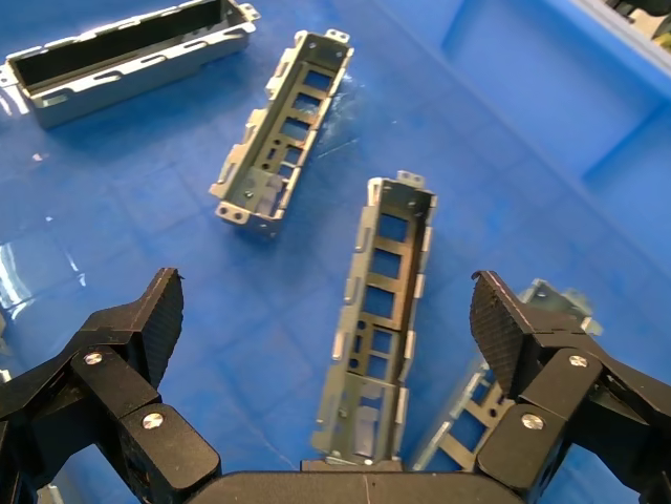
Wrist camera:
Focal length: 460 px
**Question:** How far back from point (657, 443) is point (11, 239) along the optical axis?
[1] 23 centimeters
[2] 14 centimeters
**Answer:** 2

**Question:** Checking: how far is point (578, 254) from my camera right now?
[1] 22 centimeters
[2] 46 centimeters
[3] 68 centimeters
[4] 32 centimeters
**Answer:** 4

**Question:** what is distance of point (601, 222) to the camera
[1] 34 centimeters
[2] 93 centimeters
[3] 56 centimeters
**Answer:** 1

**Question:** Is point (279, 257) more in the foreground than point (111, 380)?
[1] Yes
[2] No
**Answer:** 2

